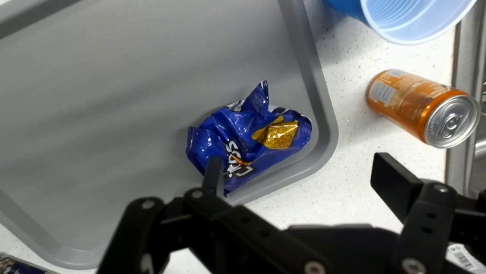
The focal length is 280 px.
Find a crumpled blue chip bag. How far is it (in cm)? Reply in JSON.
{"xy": [246, 137], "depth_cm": 28.2}
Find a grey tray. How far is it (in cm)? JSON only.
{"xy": [114, 95], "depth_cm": 30.1}
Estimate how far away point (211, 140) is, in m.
0.291
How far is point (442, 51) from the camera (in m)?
0.340
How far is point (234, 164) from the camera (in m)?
0.304
